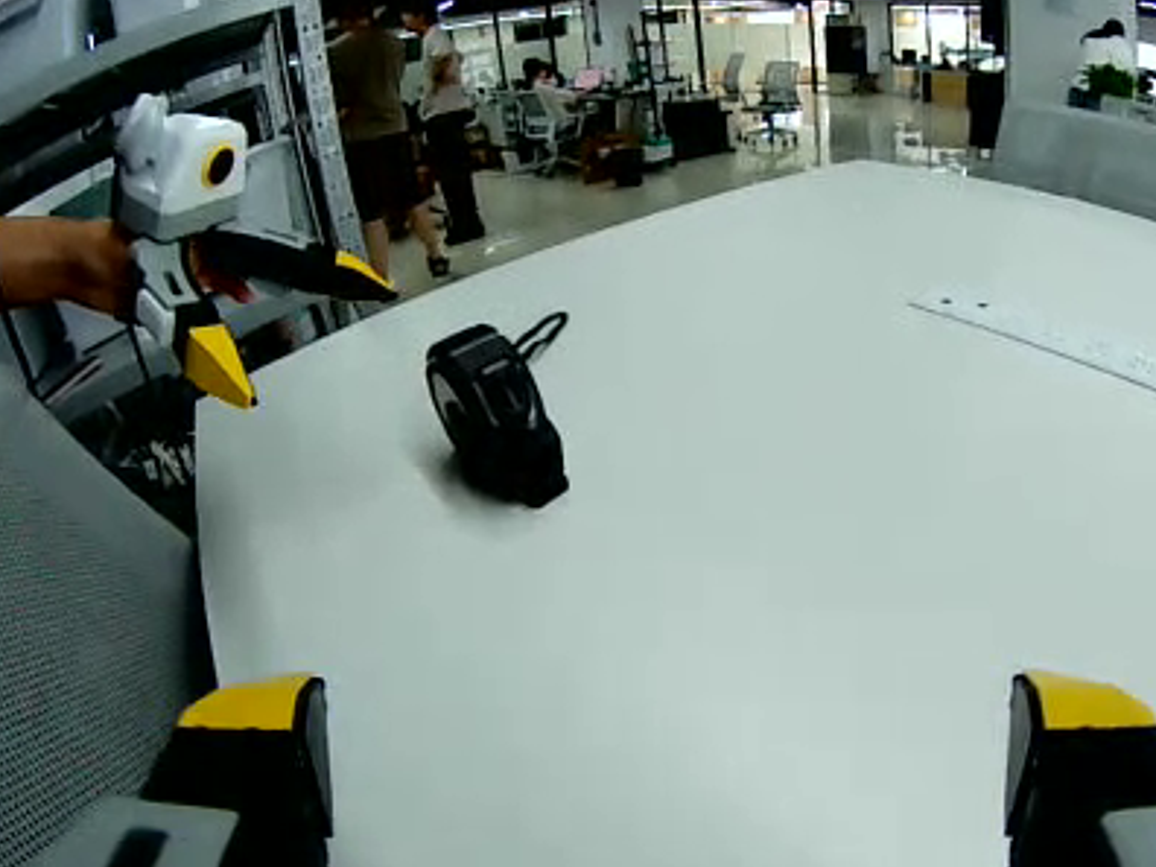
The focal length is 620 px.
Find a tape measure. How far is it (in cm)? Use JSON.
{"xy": [494, 413], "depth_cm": 31.7}
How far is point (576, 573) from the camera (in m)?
0.288
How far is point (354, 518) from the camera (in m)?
0.336
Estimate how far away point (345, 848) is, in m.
0.162
